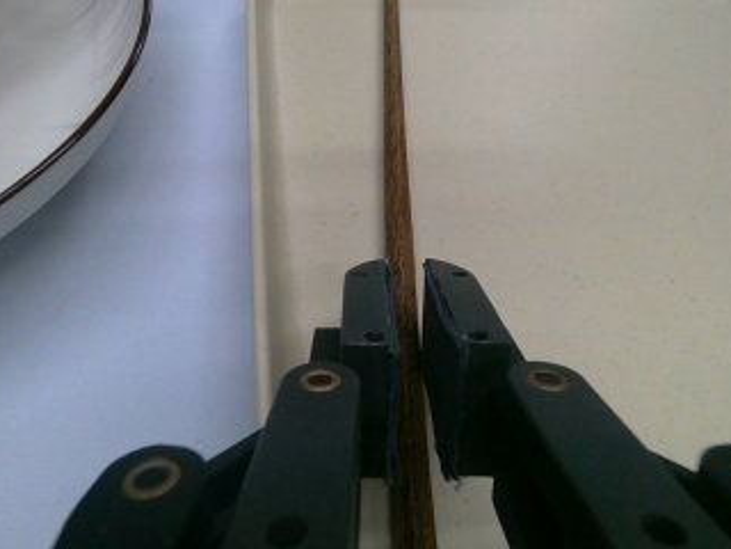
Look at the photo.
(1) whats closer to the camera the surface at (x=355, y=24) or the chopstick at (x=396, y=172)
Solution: chopstick at (x=396, y=172)
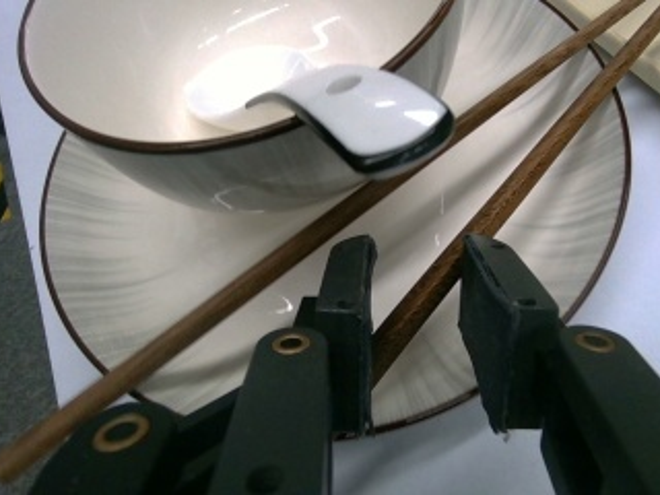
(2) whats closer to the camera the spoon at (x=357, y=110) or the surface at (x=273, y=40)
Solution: spoon at (x=357, y=110)
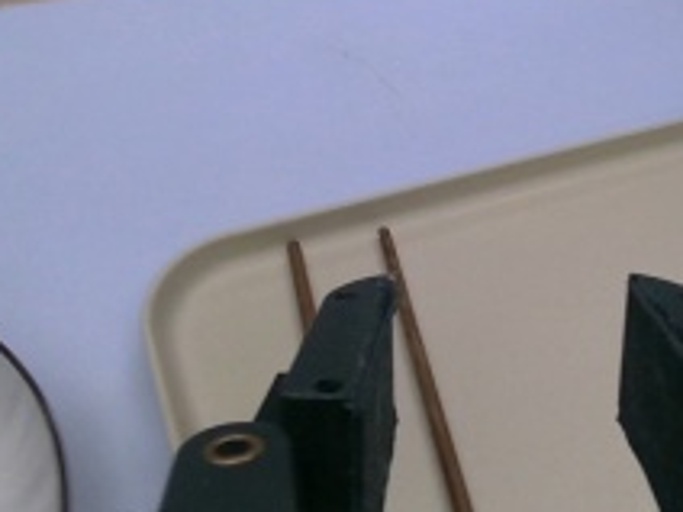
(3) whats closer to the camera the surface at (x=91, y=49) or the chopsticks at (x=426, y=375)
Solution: chopsticks at (x=426, y=375)
